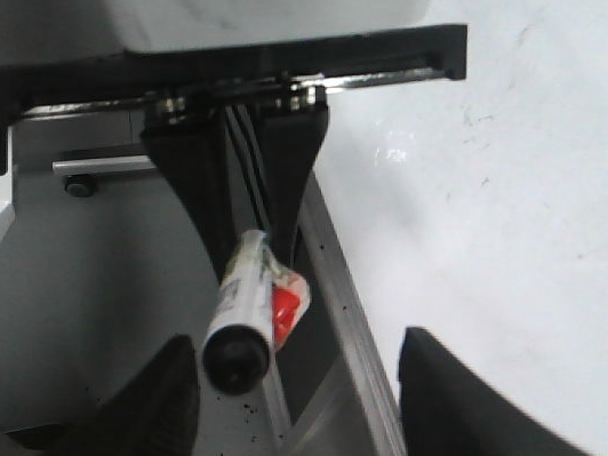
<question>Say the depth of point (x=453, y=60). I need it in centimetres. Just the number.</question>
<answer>18.9</answer>
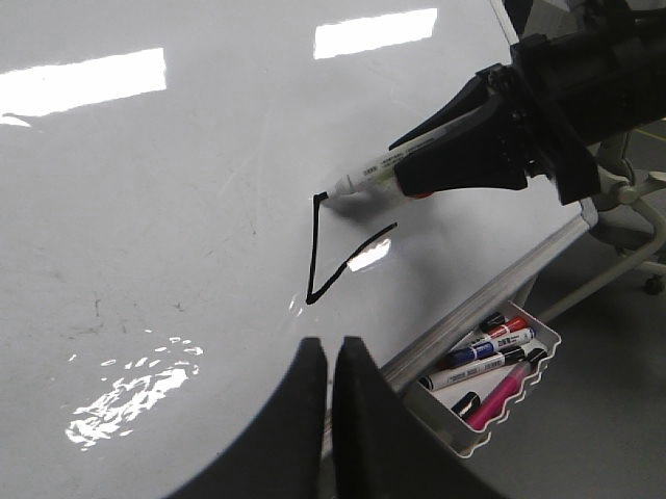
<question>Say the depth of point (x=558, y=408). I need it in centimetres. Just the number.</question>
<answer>132.7</answer>
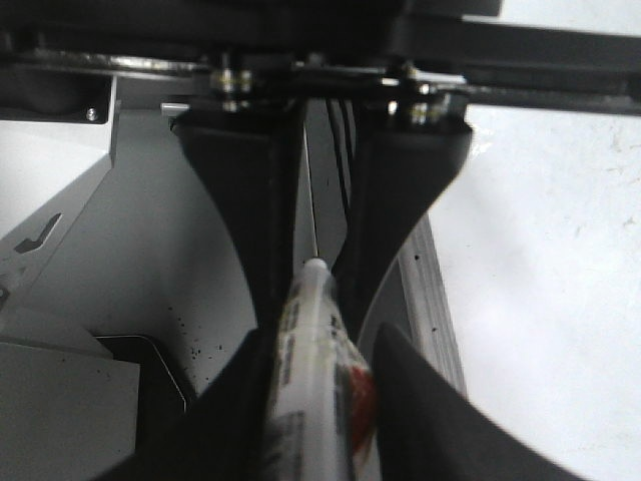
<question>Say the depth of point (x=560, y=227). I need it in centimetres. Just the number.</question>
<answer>23.0</answer>
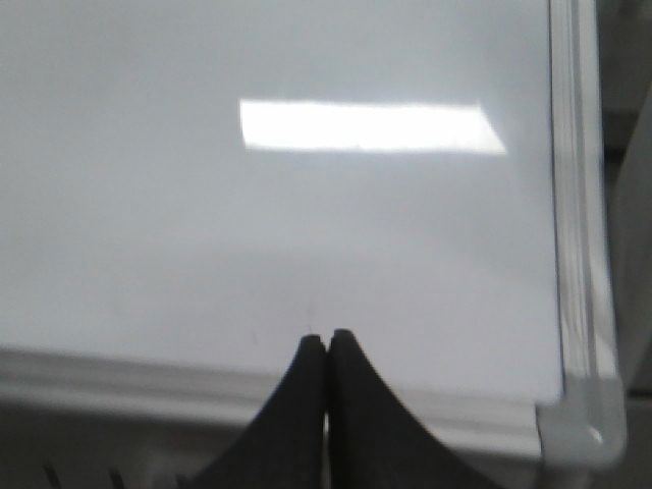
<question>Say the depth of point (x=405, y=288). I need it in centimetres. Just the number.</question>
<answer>19.1</answer>
